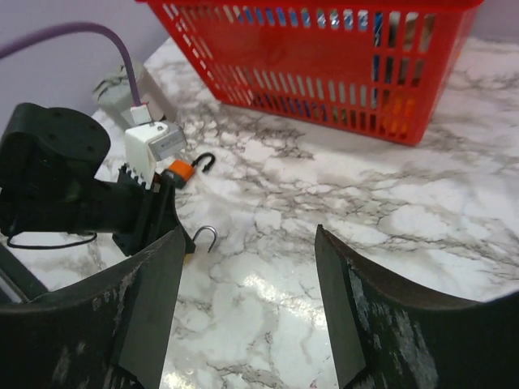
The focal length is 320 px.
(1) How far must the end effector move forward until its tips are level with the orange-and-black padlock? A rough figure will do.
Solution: 0.29 meters.
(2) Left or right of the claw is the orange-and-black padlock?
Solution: Left.
